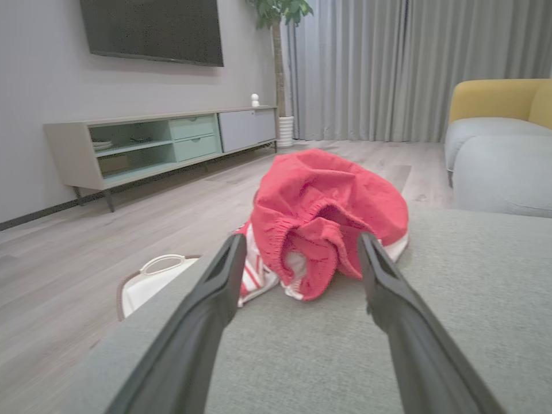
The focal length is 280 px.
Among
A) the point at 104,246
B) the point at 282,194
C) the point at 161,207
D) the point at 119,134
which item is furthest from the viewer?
the point at 119,134

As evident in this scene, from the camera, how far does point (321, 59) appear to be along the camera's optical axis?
3.692m

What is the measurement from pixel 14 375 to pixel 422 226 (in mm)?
950

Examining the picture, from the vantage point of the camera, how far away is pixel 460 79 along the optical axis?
9.817 feet

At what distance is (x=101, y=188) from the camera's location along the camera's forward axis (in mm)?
1620

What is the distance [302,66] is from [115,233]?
3359mm

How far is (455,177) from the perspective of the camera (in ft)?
4.264

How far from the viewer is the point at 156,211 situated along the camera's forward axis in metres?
1.658

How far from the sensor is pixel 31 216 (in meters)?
1.649

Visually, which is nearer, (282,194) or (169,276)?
(282,194)

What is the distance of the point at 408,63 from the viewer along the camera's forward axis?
3210 millimetres

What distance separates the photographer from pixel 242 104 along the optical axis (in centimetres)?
313.5

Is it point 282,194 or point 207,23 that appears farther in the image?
point 207,23

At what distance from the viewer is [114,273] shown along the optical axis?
1.062 m

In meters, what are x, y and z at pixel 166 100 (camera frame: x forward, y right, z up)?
(2.323, -0.860, 0.839)

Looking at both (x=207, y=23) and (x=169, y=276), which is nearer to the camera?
(x=169, y=276)

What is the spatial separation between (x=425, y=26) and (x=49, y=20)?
337.3cm

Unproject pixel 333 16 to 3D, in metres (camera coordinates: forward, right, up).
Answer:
(3.465, 0.708, 2.347)

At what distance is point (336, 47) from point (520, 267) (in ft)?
12.876

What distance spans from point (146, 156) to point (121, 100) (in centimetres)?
39.5

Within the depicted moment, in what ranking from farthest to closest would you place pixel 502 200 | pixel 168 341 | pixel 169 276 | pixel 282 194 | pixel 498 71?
pixel 498 71 > pixel 169 276 > pixel 502 200 > pixel 282 194 > pixel 168 341

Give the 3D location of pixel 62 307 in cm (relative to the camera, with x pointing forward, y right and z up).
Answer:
(89.6, -66.4, -31.5)

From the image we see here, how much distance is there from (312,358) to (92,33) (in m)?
2.172
